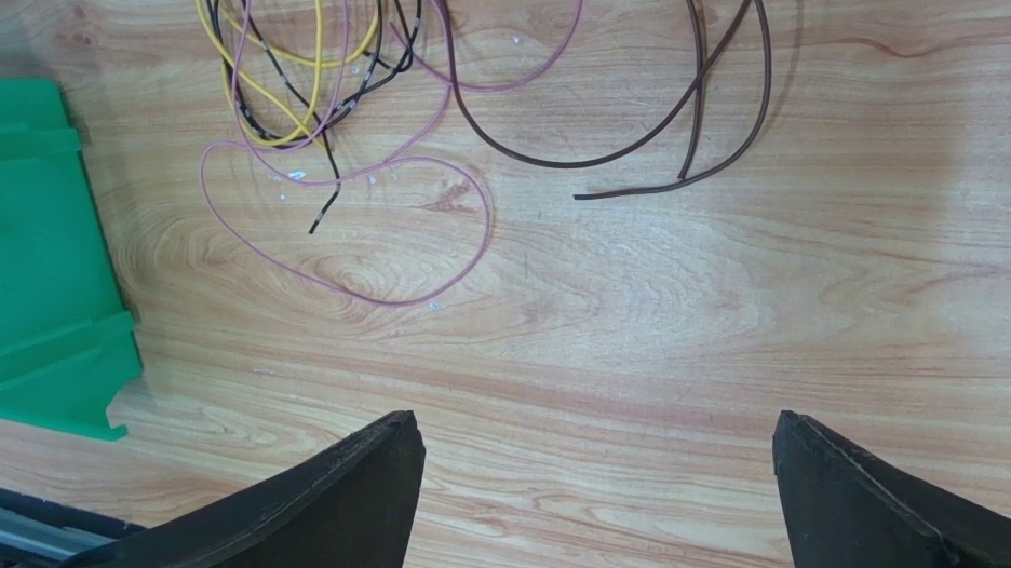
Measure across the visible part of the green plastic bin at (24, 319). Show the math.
Actual span ~ 15.2 cm
Opposite edges: (28, 80), (28, 423)
Span in the image = 423 - 80 = 343 px
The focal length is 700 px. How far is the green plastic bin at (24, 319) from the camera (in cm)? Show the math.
Depth = focal length * actual span / span in the image = 700 * 15.2 / 343 = 31.0 cm
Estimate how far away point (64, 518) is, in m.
0.455
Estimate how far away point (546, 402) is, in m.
0.280
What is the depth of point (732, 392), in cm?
24.9
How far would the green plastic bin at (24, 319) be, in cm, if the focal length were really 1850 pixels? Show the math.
Depth = focal length * actual span / span in the image = 1850 * 15.2 / 343 = 82.0 cm
